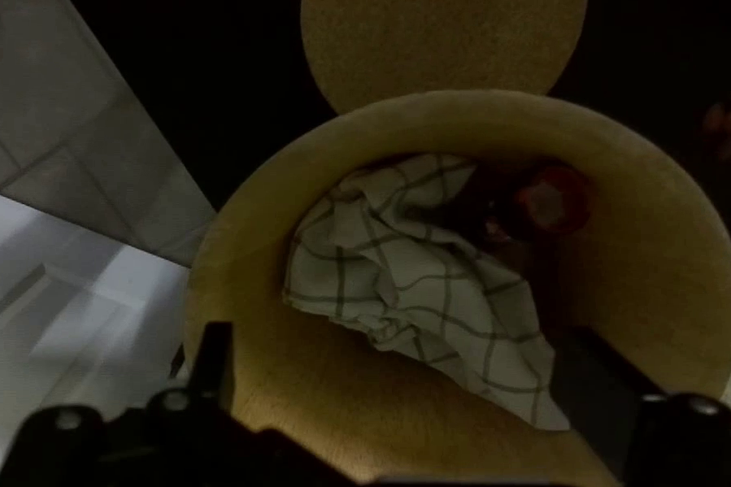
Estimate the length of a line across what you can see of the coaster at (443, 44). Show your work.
Actual size ≈ 17.8 cm
Edges: (305, 50), (573, 50)
Size in pixels = 573 − 305 = 268 px
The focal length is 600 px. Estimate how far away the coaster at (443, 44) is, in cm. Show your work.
Depth = focal length × actual size ÷ size in pixels = 600 × 17.8 ÷ 268 = 39.9 cm
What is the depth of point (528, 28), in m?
0.39
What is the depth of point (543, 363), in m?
0.40
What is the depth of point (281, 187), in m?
0.33
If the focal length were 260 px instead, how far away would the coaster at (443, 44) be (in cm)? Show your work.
Depth = focal length × actual size ÷ size in pixels = 260 × 17.8 ÷ 268 = 17.3 cm
